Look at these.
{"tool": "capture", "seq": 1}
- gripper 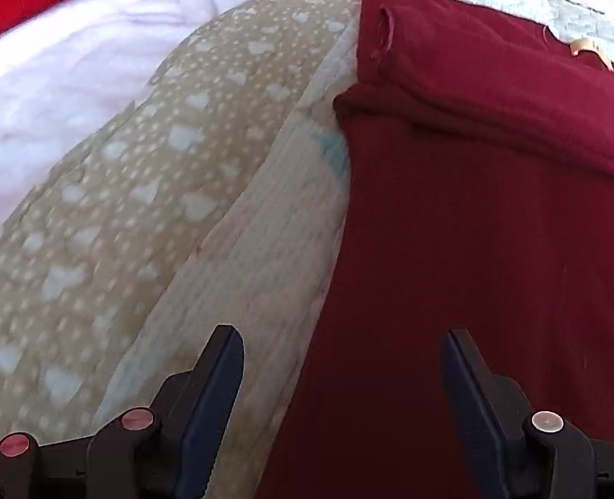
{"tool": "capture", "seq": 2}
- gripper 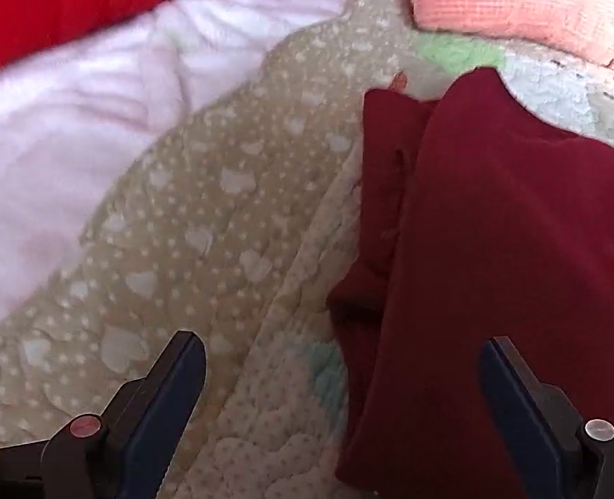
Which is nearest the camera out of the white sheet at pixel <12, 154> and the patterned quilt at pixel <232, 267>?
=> the patterned quilt
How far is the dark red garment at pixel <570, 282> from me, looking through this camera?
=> around 14.6 centimetres
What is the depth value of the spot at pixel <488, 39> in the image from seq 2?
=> around 33.9 centimetres
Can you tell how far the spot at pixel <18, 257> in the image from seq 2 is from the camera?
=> around 16.4 centimetres
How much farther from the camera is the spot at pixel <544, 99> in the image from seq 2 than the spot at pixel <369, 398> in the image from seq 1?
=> 16.3 centimetres
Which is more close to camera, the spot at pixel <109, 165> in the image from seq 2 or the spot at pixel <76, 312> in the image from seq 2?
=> the spot at pixel <76, 312> in the image from seq 2
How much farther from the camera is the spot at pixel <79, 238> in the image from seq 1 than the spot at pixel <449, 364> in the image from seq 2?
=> 3.5 centimetres
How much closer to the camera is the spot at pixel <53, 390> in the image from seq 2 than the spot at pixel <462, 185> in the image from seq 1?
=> 6.0 centimetres
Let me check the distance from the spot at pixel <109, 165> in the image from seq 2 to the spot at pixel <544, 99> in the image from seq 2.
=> around 31.1 centimetres
